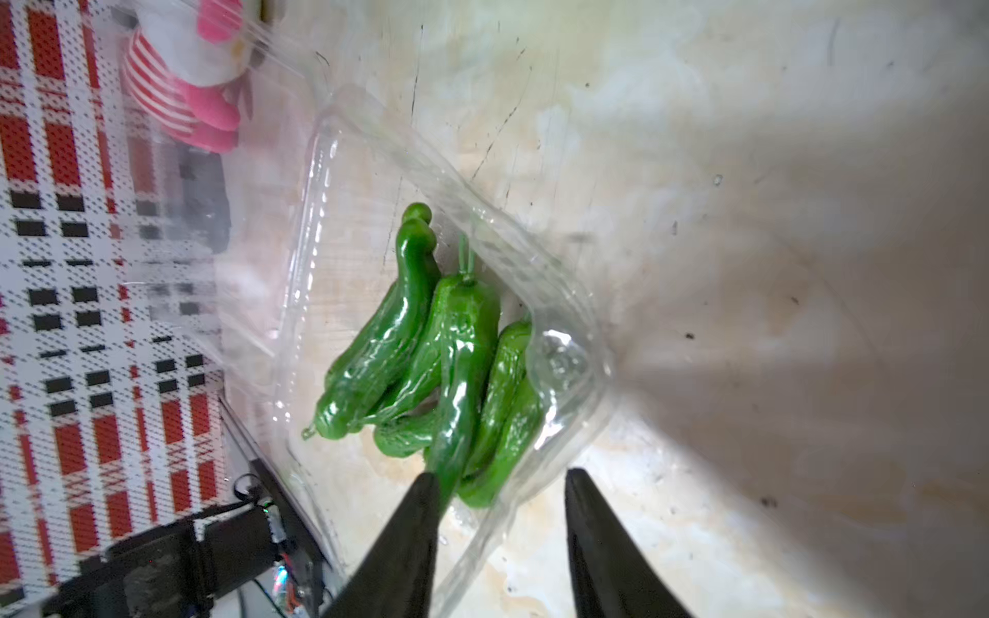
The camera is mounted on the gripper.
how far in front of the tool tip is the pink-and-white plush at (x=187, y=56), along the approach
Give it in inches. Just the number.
9.9
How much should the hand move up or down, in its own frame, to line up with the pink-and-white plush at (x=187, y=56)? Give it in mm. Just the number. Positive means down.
-128
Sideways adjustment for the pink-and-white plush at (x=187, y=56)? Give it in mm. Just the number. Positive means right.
-240
